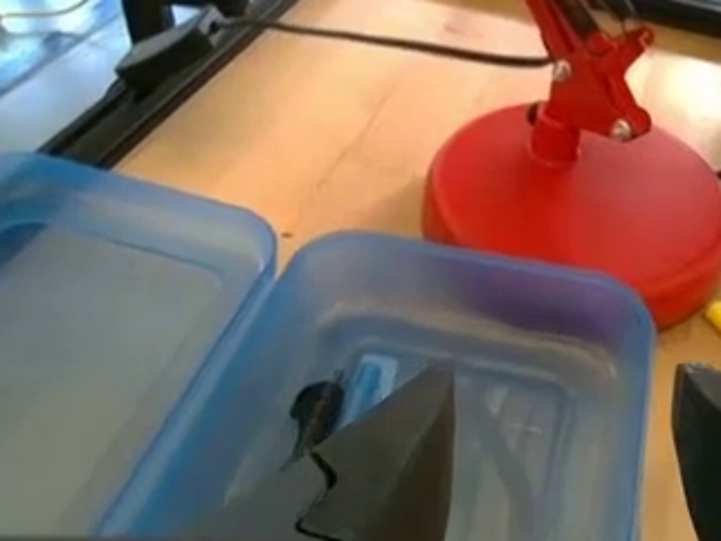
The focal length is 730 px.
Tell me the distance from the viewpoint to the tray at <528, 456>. About 25.8 centimetres.
